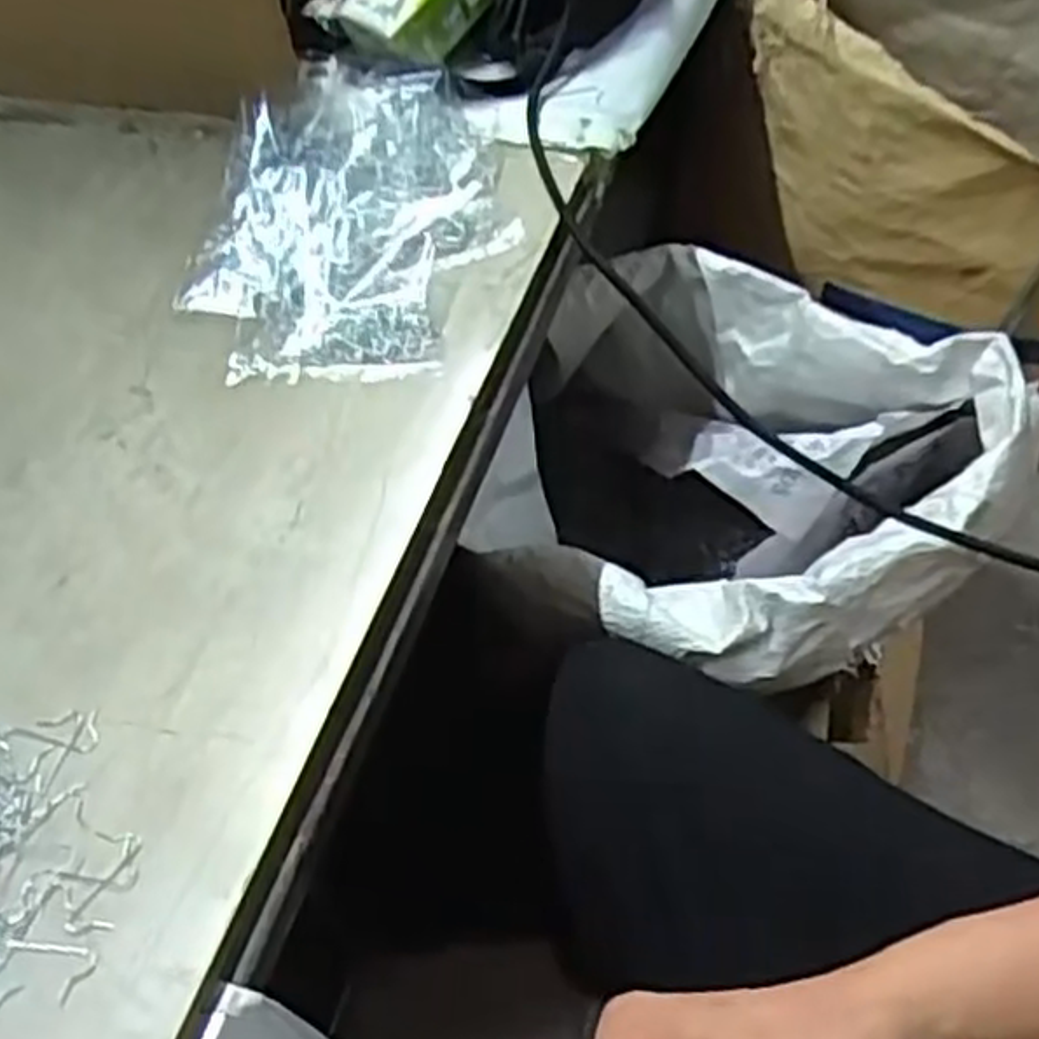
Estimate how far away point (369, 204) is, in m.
0.547
